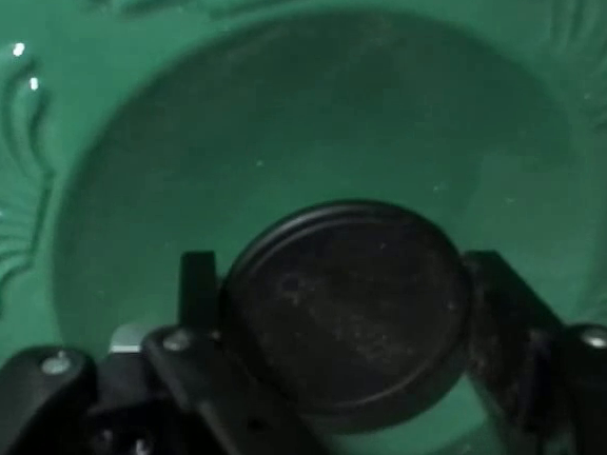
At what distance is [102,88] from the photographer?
0.435 feet

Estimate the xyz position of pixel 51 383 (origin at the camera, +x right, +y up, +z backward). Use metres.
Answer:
(-0.036, -0.022, -0.107)

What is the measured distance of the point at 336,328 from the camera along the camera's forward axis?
14.9 centimetres

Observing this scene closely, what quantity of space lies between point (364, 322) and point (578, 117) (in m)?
0.056

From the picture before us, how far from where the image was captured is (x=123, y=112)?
0.444 ft

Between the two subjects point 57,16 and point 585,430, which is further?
point 57,16

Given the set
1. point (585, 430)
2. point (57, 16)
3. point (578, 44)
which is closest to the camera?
point (585, 430)

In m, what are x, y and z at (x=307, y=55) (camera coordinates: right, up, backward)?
(0.000, 0.030, -0.137)

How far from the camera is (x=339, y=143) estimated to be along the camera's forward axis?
0.147m

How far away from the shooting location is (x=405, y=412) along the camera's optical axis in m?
0.157

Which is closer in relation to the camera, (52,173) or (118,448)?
(118,448)

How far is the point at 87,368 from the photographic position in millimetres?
113

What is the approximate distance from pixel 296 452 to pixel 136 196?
0.227ft

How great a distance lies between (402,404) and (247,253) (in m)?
0.044

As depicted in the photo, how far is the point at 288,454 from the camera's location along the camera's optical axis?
0.091 metres

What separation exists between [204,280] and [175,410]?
0.137 feet

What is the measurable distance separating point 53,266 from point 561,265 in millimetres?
105

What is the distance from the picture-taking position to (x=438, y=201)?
0.519 feet

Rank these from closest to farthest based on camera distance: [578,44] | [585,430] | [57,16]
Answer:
[585,430], [57,16], [578,44]

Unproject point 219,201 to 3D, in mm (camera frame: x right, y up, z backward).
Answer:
(-16, 5, -149)

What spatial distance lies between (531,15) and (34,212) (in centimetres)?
9.7

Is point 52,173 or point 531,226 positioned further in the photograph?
point 531,226

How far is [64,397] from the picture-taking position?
0.346 feet
